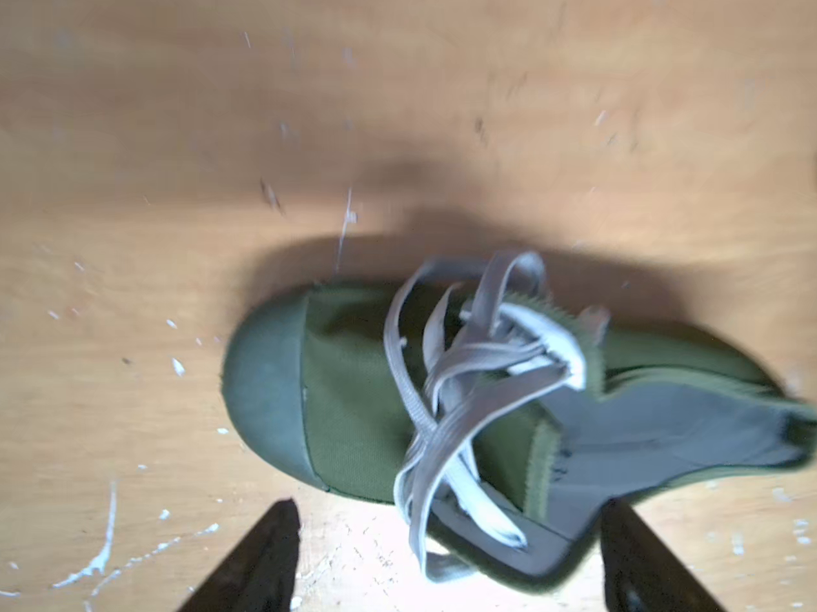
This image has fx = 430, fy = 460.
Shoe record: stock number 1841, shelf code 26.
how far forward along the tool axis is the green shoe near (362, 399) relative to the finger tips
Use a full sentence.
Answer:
Along the gripper's pointing direction, the green shoe near (362, 399) lies ahead of the fingertips by 3.2 inches.
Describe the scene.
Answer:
A single green shoe with a rounded toe cap and loose pale laces lies on a worn wooden surface. The surface has scattered white specks and scratches, and two dark gripper tips show at the bottom edge.
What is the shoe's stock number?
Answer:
Stock number 1841
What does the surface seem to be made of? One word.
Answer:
Wood
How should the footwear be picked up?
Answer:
Grip it firmly by the body rather than by the loose laces, which could slip or snag.
